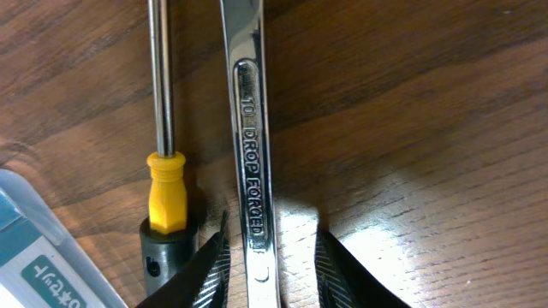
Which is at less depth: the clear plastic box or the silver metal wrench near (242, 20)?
Out of the clear plastic box and the silver metal wrench near (242, 20), closest to the camera is the silver metal wrench.

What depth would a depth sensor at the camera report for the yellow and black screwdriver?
The picture puts the yellow and black screwdriver at a depth of 84 mm.

